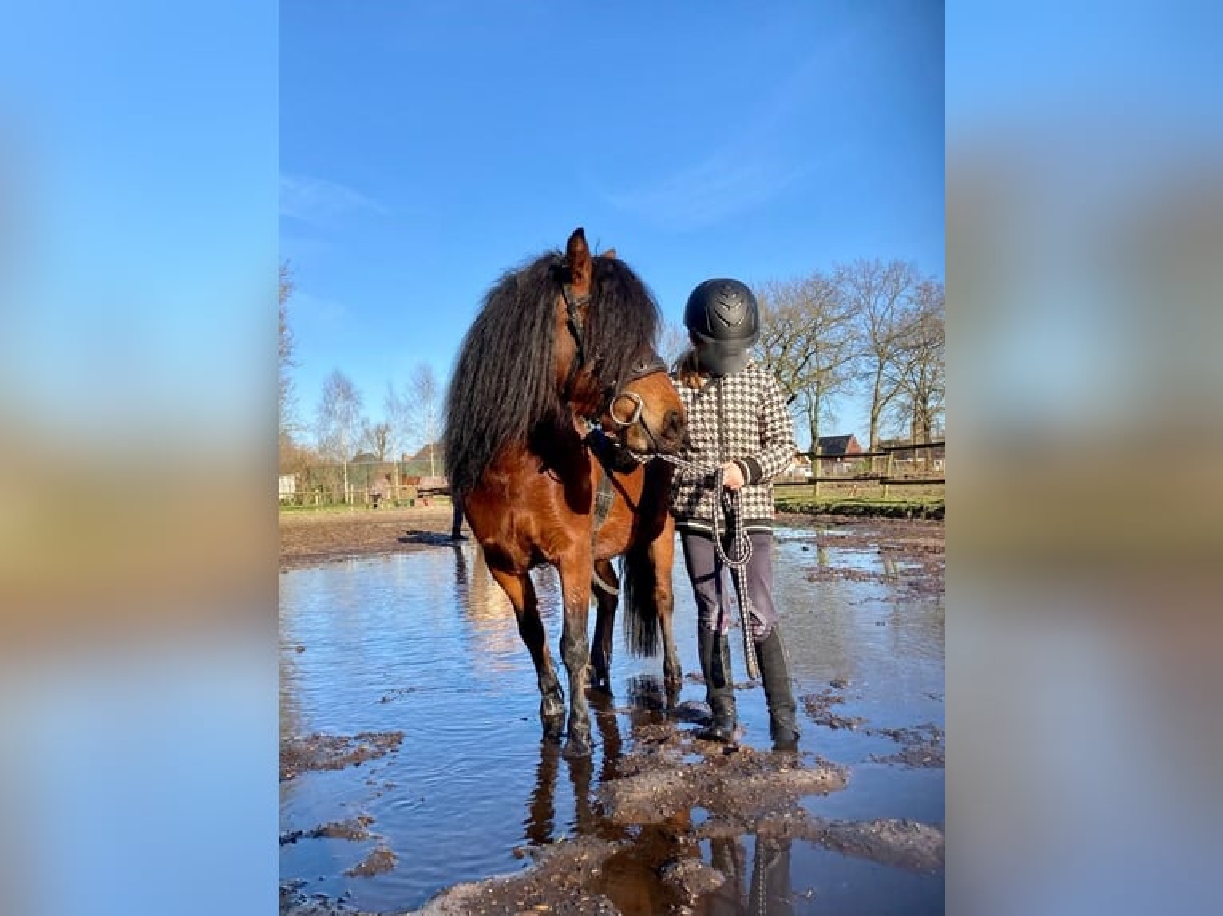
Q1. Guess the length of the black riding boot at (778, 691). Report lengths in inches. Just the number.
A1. 15.1

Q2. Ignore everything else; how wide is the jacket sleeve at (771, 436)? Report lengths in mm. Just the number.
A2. 115

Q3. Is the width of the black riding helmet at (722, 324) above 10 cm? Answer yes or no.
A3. Yes.

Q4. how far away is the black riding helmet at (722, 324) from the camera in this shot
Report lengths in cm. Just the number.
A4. 214.8

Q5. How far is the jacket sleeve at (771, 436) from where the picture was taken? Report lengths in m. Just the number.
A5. 2.288

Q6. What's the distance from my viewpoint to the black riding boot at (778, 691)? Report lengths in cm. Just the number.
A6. 231.9

